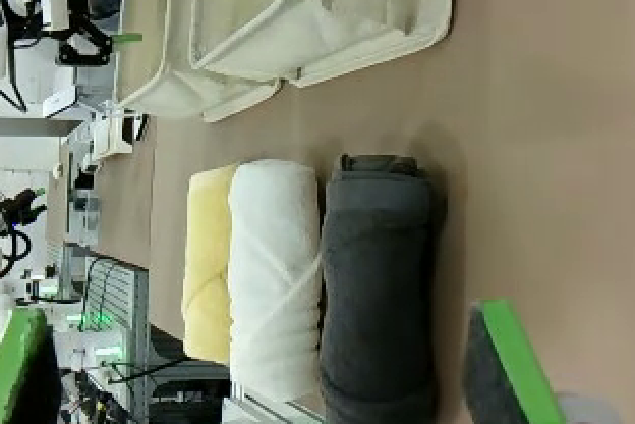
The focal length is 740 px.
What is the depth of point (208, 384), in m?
2.20
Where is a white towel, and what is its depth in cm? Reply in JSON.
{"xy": [275, 259], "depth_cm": 64.1}
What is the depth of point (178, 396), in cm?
215.2
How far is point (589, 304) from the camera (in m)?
0.38
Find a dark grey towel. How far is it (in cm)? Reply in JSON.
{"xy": [379, 369], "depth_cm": 46.8}
